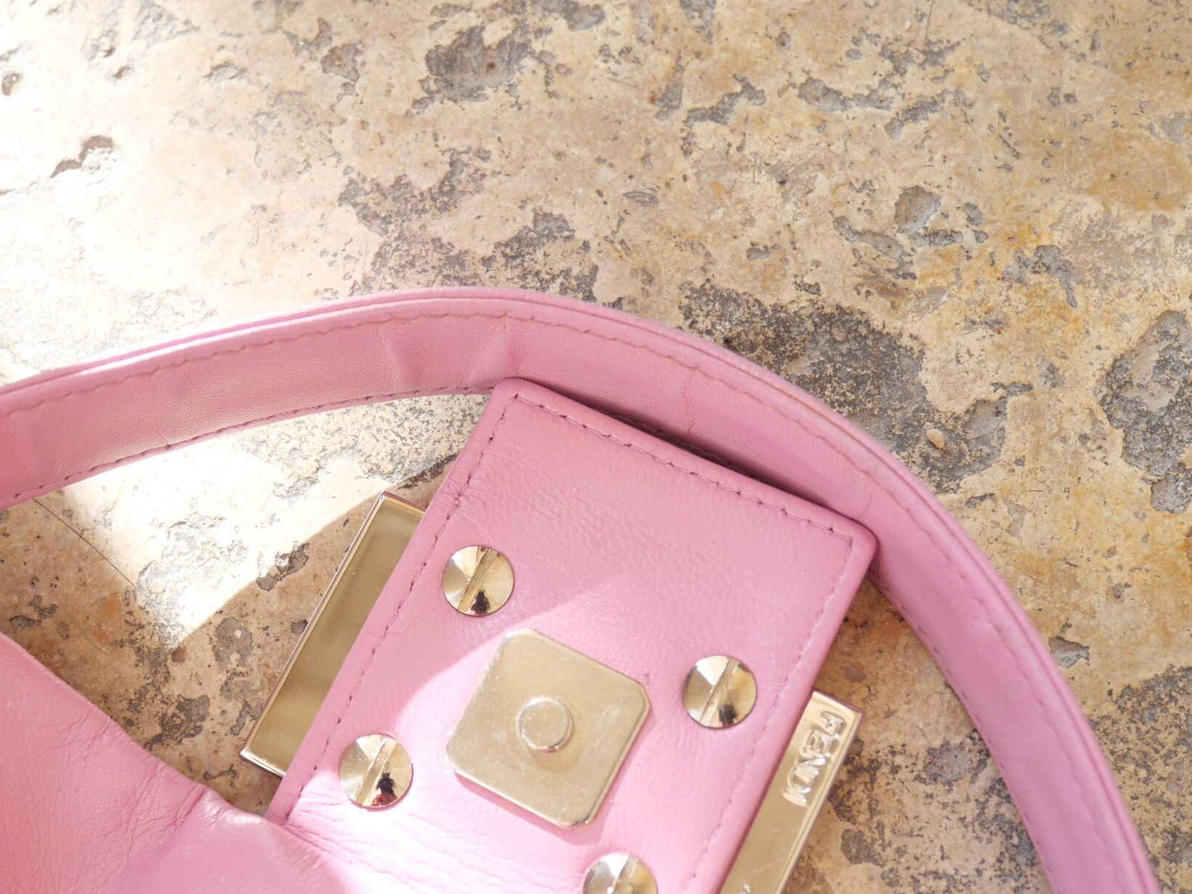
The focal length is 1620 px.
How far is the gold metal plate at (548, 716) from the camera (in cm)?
20.8
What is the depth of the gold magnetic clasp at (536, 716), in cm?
20.8
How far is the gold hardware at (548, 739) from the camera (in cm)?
20.8
